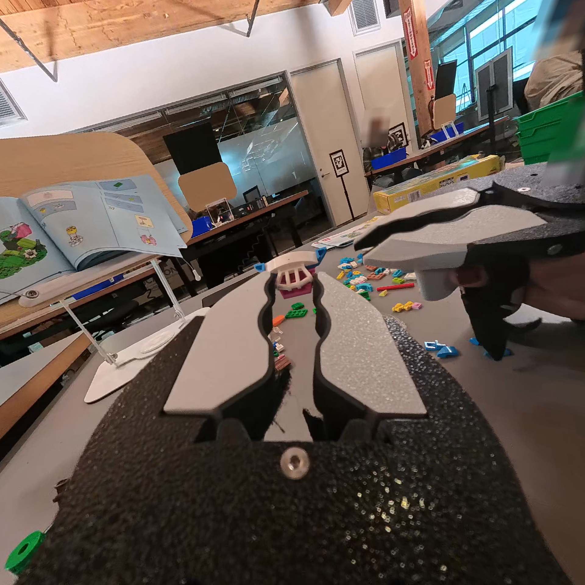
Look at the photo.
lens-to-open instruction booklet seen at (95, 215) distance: 0.36 m
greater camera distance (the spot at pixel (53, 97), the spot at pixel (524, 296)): The spot at pixel (53, 97)
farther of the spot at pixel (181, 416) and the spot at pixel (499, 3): The spot at pixel (499, 3)
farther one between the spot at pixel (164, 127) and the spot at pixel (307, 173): The spot at pixel (307, 173)
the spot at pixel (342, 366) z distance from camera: 0.07 m
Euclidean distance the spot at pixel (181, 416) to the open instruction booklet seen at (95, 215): 0.42 m
